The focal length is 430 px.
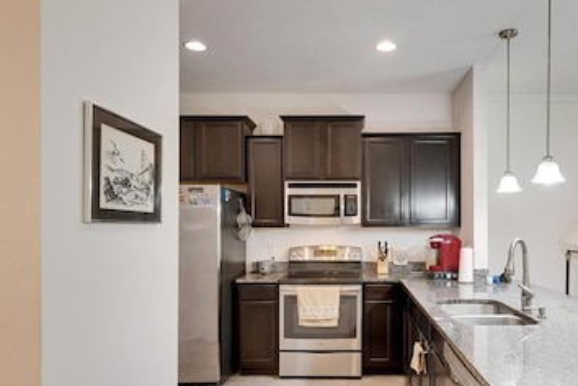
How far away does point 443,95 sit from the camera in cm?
448

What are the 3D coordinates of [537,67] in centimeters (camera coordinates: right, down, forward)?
(225, -112, 365)

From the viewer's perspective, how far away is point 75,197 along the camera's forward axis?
1.35 metres

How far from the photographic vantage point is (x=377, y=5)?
273 cm

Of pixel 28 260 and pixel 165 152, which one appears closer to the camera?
pixel 28 260

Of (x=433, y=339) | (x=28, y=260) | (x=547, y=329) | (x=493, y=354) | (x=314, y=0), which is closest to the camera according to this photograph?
(x=28, y=260)

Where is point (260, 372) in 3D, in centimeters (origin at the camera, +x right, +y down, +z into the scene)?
(-23, 167, 401)

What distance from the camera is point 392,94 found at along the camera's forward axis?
4.53m

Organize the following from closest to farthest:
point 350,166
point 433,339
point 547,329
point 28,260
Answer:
point 28,260
point 547,329
point 433,339
point 350,166

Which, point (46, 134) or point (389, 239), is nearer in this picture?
point (46, 134)

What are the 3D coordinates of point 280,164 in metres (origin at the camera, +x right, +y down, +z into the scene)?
(-0.05, -0.27, 4.44)

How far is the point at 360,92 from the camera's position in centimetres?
456

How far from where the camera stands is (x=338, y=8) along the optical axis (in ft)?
9.21

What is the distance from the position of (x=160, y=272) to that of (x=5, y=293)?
670 mm

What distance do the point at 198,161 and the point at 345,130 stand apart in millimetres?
1477

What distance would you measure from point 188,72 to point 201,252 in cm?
166

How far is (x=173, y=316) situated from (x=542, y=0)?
2.75 meters

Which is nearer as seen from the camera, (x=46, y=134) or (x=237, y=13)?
(x=46, y=134)

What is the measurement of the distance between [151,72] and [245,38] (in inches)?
67.0

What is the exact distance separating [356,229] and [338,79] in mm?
1514

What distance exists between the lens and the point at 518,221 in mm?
4308

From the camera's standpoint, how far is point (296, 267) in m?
4.54

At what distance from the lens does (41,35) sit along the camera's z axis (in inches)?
49.4
